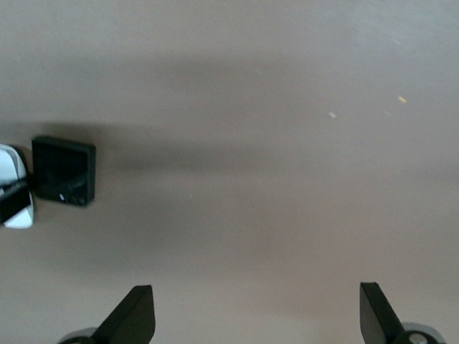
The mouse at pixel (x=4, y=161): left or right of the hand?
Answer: left
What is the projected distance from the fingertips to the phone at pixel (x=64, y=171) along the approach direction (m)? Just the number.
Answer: 0.275
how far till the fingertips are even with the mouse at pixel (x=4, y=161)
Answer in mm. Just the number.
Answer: 271
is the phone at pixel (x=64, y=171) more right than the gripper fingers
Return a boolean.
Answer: false
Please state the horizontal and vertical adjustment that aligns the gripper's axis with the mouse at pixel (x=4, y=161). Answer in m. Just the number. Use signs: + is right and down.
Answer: -0.325, -0.030
